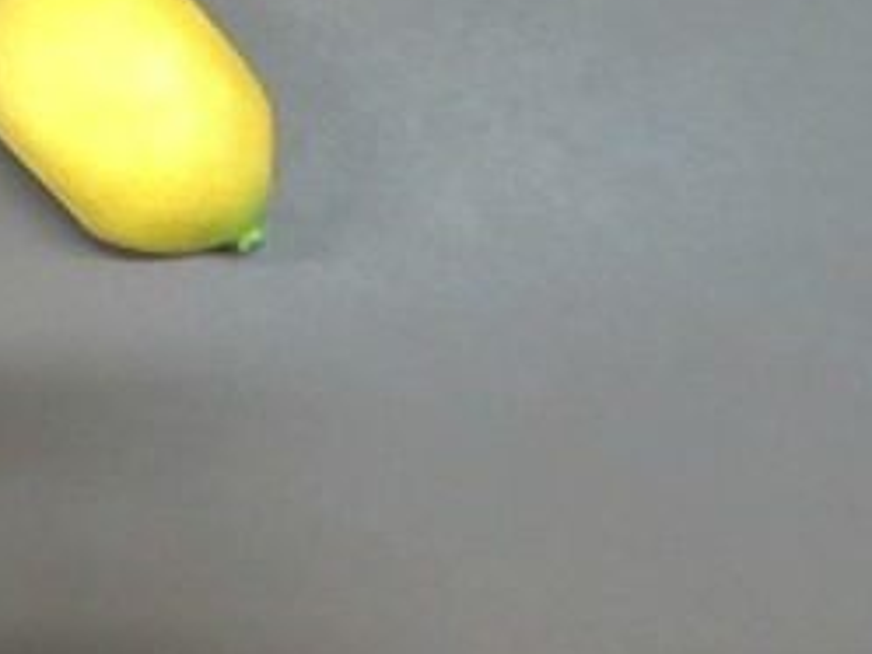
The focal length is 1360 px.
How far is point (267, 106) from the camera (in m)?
0.338
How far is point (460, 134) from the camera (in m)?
0.365
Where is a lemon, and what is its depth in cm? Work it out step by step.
Location: (113, 89)
Edge pixels: (39, 181), (207, 22)
Span in pixels = sqrt((207 - 39)^2 + (181 - 22)^2) = 231 px
True span: about 5.6 cm
Depth = focal length * true span / span in pixels = 1360 * 5.6 / 231 = 33.0 cm
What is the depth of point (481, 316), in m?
0.372
